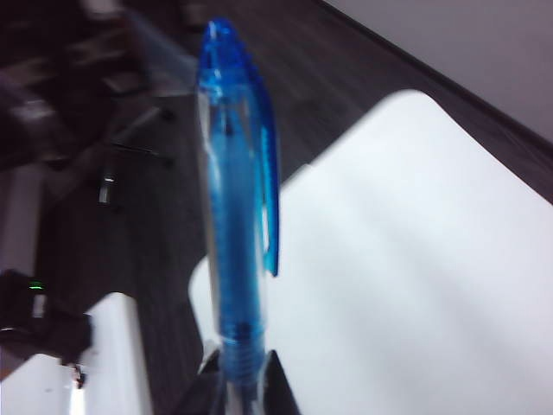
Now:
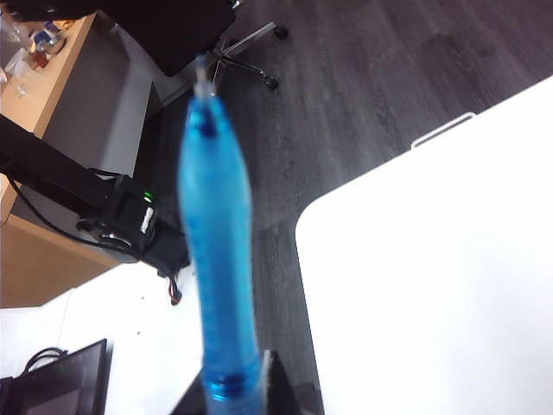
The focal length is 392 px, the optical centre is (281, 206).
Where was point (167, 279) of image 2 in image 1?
[70, 366]
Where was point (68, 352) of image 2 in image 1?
out of view
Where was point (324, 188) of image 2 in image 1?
hidden
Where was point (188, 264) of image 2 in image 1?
[89, 345]
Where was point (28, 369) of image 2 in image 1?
out of view
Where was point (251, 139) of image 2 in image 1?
[154, 217]
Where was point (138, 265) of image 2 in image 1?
[42, 362]
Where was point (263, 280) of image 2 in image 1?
[187, 354]
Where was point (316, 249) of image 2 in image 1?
[209, 302]
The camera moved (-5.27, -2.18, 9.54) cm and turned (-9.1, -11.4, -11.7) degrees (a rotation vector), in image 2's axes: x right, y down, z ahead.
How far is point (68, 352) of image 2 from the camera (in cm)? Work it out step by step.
In image 1: out of view, so can't triangulate
Depth by eye ≈ 63.9 cm
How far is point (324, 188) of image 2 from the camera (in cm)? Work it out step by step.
In image 1: hidden, so can't triangulate
Depth by eye ≈ 148.1 cm
